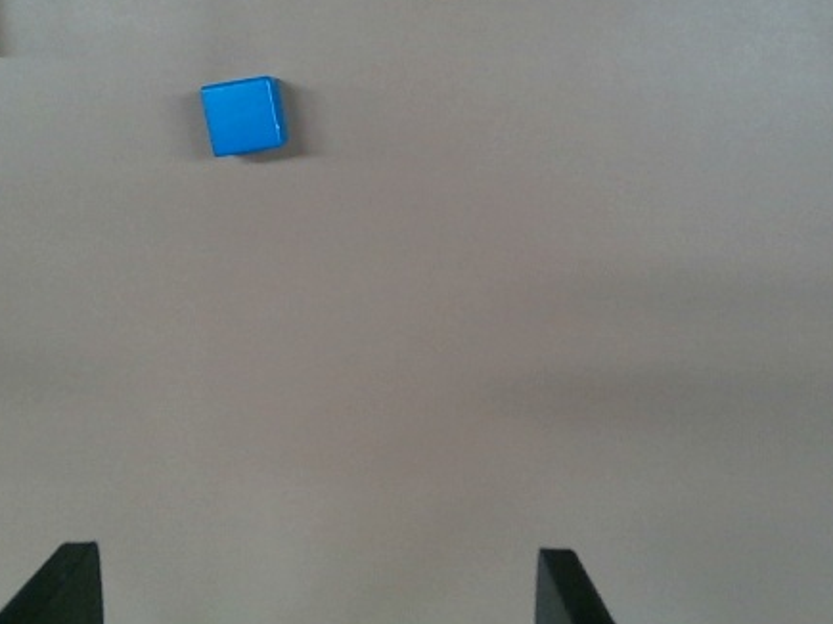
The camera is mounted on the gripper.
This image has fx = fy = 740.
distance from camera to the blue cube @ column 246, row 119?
520 mm
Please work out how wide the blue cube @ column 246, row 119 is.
53 mm
